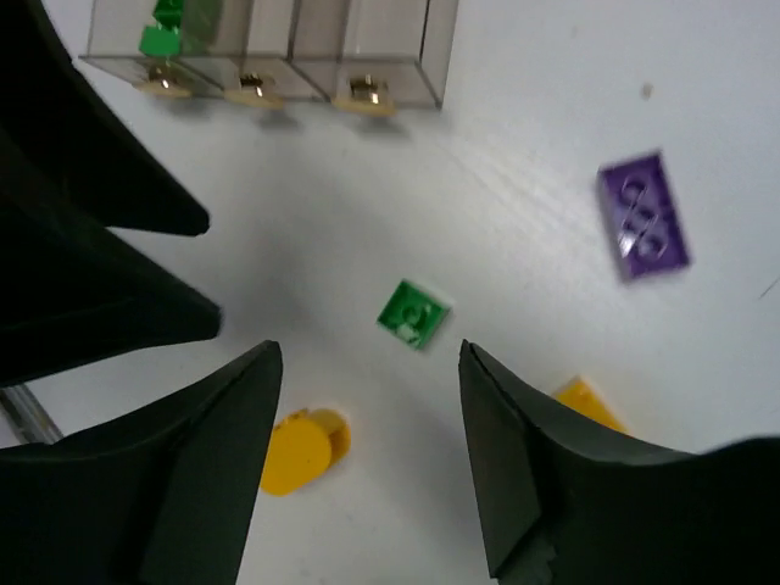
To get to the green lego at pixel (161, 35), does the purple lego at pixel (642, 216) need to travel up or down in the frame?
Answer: up
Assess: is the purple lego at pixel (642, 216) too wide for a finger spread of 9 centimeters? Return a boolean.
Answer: false
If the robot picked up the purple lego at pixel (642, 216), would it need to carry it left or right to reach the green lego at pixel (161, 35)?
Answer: left
